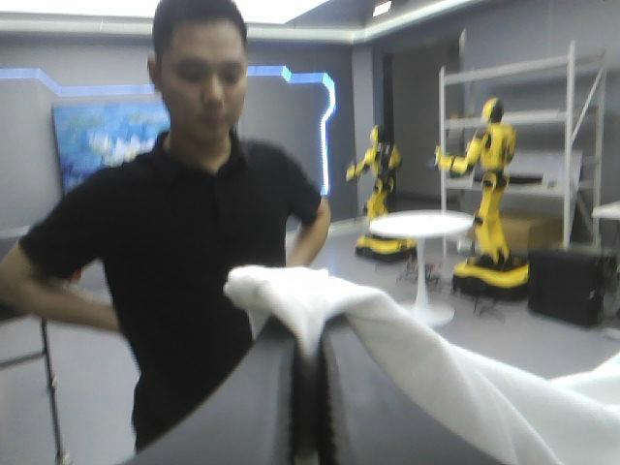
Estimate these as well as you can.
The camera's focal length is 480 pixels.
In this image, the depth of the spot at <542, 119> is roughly 3.74 meters.
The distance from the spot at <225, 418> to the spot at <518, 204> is 4.49 meters.
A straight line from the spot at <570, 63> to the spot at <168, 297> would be 3.64 meters long.
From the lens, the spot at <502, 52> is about 4.03 meters away.
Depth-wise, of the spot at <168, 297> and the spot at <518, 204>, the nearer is the spot at <168, 297>.
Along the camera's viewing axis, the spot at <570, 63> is 3.49 meters out.
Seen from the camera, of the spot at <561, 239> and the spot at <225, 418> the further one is the spot at <561, 239>.
